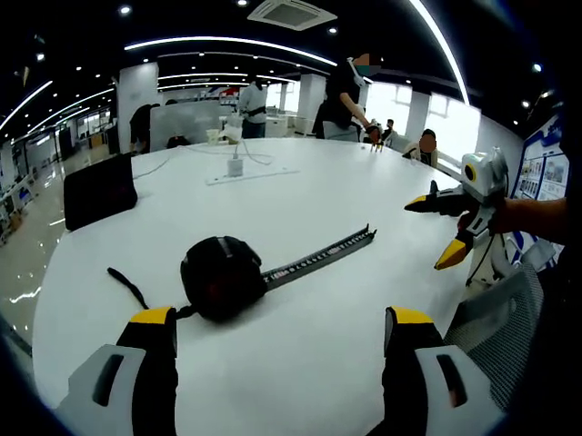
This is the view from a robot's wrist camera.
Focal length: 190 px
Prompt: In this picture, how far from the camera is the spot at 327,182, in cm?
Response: approx. 59.4 centimeters

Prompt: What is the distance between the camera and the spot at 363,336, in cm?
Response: approx. 19.0 centimeters

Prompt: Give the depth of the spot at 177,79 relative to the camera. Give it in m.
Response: approx. 4.196 meters

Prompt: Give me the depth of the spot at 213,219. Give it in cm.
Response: approx. 36.3 centimeters

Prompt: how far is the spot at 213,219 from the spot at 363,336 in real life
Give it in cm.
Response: approx. 32.9 centimeters

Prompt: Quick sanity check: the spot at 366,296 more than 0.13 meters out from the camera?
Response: yes

